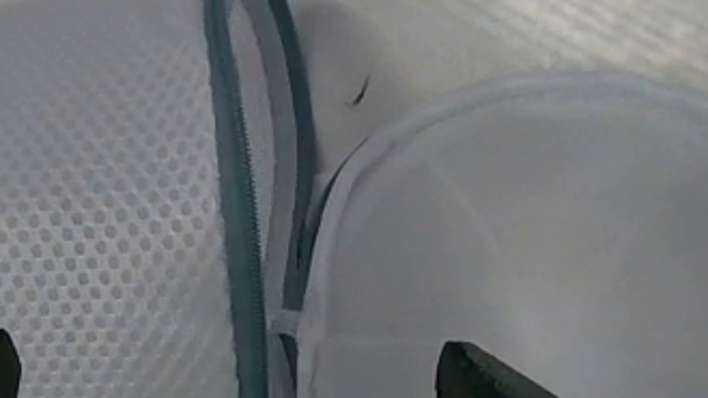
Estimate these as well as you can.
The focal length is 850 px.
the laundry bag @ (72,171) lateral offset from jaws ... 35 mm to the left
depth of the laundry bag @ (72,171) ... 185 mm
